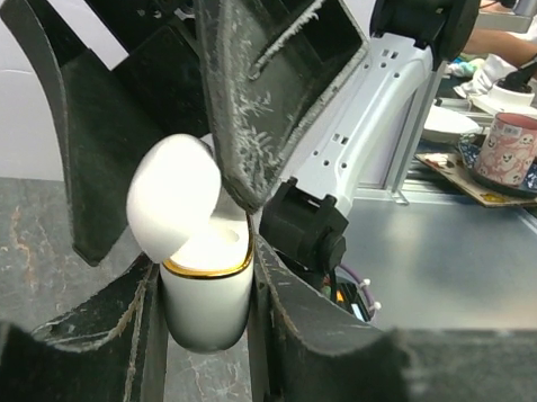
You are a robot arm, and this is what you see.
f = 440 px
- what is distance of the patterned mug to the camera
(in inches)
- 31.3 in.
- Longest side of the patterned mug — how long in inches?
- 5.3 in.
